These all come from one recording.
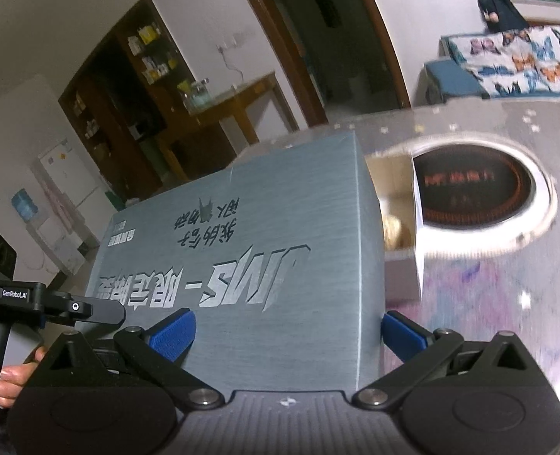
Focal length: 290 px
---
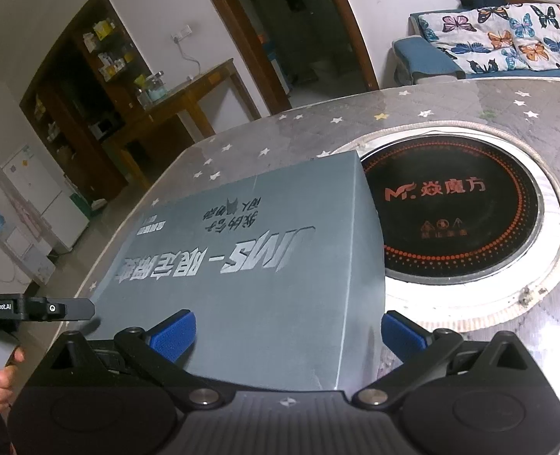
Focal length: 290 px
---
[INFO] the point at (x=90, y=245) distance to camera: 2.569 m
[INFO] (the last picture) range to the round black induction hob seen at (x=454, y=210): 0.233 m
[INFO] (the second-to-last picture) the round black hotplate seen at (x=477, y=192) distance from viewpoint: 0.317 m
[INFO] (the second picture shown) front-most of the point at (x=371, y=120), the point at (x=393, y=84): The point at (x=371, y=120)
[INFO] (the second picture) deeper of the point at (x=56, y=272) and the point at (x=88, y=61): The point at (x=56, y=272)
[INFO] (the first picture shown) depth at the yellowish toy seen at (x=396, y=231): 0.266 m
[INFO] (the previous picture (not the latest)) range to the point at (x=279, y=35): 1.861 m
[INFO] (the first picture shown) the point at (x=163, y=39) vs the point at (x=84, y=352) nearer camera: The point at (x=84, y=352)
